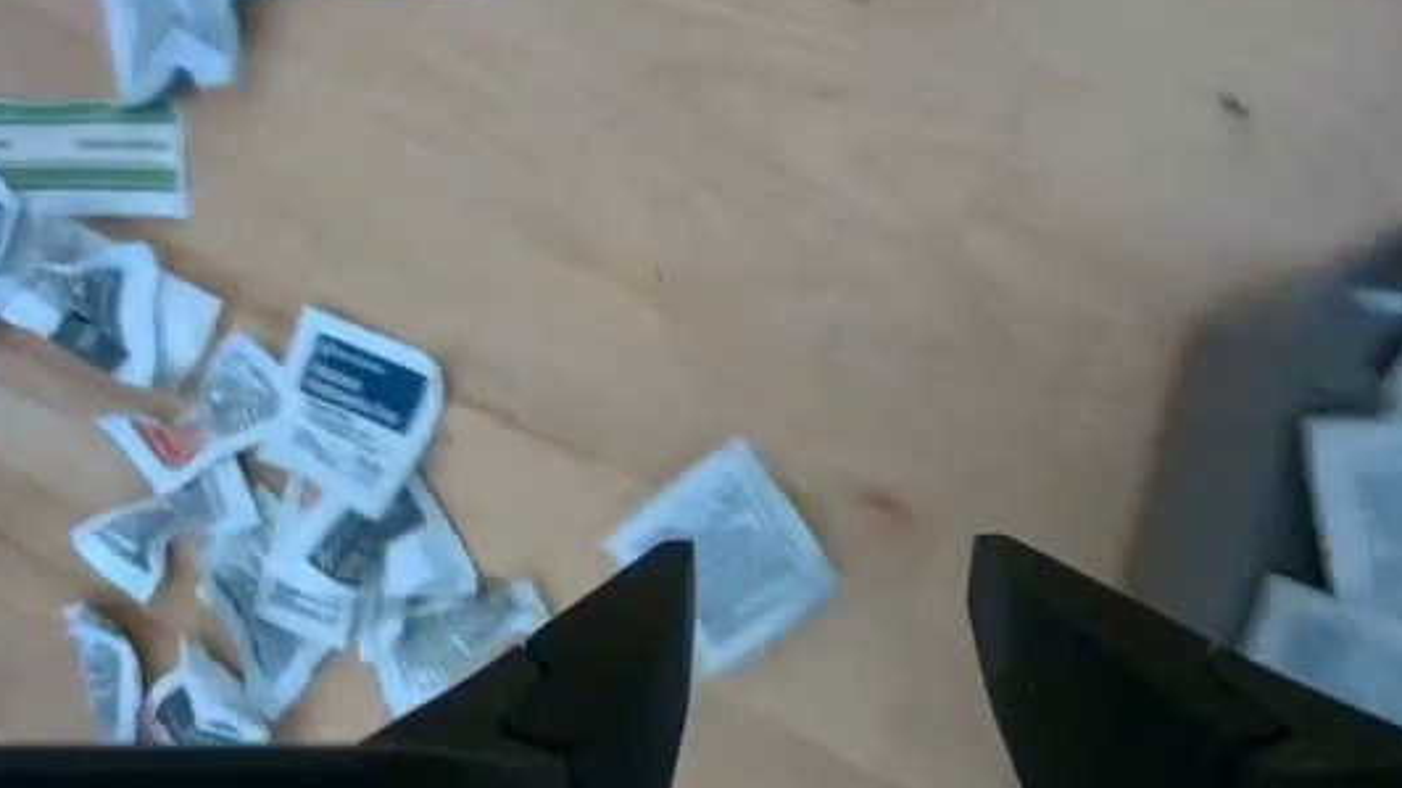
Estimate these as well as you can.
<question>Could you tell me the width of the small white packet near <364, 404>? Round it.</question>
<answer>5 cm</answer>
